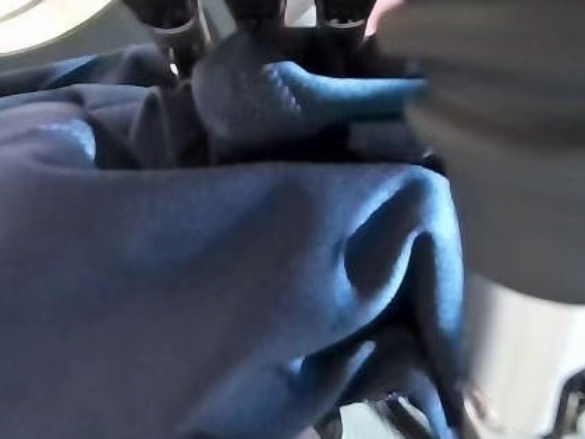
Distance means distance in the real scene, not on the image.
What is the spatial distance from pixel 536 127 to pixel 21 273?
0.106 metres

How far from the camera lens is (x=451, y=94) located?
0.212ft

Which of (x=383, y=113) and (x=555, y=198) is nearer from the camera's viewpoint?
(x=555, y=198)

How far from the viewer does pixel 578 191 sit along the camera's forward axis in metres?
0.061

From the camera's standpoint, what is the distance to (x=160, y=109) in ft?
0.389

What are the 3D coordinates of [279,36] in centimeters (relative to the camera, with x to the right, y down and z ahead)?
(-0.3, -4.5, 11.1)

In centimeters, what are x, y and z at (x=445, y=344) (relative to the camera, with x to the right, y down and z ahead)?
(3.6, 3.0, 10.3)

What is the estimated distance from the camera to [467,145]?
66 millimetres

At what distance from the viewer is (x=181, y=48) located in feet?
0.371

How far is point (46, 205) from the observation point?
103 millimetres

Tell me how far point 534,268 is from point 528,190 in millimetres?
16

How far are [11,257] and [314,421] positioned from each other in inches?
3.15

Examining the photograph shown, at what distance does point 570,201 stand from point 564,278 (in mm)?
16

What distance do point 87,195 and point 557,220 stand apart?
0.311ft

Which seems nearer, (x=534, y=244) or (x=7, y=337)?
(x=534, y=244)

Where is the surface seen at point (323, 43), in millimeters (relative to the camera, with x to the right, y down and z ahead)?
(8, -47, 120)

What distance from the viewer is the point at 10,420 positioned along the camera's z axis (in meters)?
0.097

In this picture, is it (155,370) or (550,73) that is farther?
(155,370)

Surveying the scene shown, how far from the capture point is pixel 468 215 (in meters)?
0.074

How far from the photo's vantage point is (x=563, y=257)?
0.069 metres

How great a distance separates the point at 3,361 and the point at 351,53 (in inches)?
4.57
